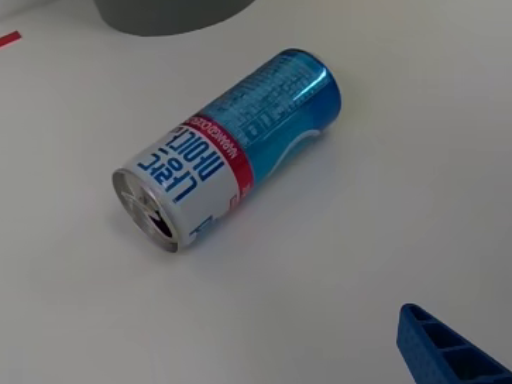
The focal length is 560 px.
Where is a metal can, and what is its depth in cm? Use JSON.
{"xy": [178, 188], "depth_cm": 26.4}
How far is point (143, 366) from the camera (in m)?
0.25
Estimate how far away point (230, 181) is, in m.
0.28
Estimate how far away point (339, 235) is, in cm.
28.3
